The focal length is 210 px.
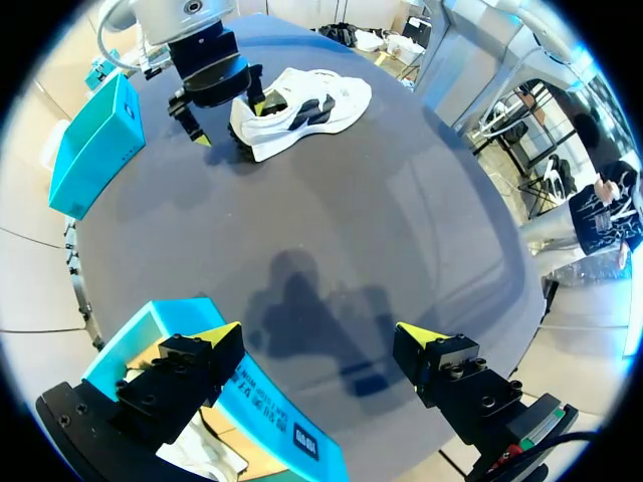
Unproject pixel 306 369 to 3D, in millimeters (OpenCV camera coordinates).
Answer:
(-20, 191, 289)

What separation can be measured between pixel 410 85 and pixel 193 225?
1325 millimetres

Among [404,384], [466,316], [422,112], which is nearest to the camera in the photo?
[404,384]

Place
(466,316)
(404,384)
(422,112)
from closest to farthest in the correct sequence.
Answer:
(404,384) < (466,316) < (422,112)

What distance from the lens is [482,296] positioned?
330mm

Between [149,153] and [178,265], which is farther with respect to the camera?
[149,153]

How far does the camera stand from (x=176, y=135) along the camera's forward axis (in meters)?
0.347

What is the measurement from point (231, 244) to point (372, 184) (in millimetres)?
255

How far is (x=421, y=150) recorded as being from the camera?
37.6 cm

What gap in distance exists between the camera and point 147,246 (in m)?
0.301

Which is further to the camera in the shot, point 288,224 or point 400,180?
point 400,180

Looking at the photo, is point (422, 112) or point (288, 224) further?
point (422, 112)

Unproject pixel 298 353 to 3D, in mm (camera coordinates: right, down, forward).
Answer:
(-32, 165, 293)

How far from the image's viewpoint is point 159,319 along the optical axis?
15.6 centimetres

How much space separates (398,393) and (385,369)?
63 mm

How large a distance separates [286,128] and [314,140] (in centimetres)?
7.3

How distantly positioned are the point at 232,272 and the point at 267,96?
0.300 meters

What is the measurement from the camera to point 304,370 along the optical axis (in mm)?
288

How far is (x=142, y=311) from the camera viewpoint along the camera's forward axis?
6.10 inches

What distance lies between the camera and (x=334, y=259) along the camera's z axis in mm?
323

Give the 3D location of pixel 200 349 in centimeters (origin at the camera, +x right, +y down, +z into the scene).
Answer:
(-4.6, 4.0, 6.5)

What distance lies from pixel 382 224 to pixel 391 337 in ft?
0.614

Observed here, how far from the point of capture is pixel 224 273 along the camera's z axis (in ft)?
1.005
